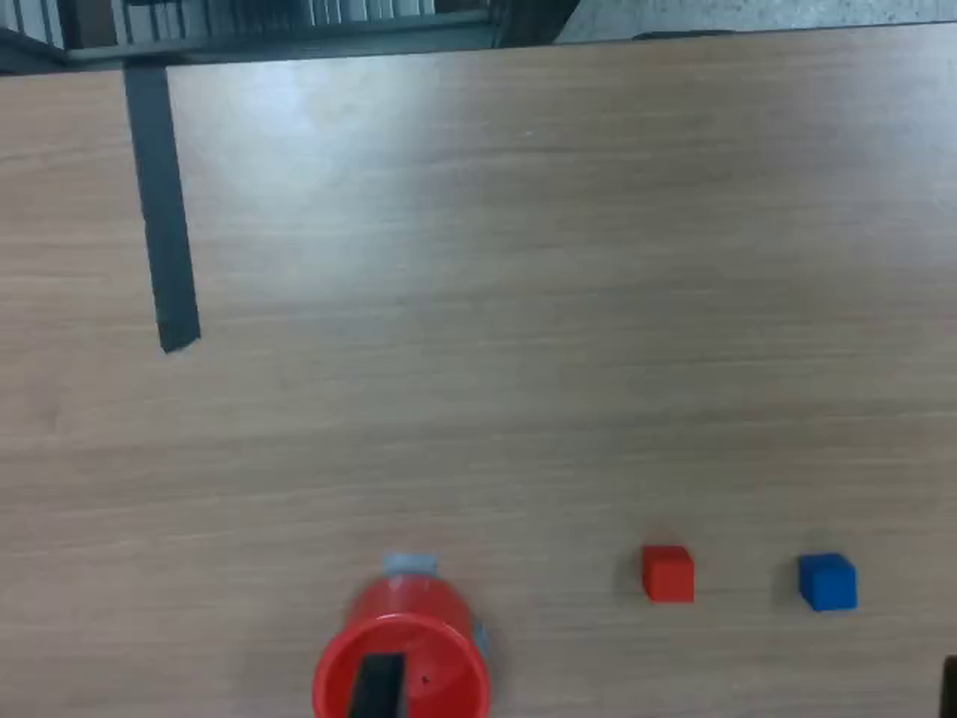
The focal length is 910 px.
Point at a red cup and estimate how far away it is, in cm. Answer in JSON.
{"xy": [416, 617], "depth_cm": 48.9}
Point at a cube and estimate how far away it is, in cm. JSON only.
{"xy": [826, 575], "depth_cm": 53.9}
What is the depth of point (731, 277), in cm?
53.4
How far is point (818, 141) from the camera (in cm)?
52.2
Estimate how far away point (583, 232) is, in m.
0.526
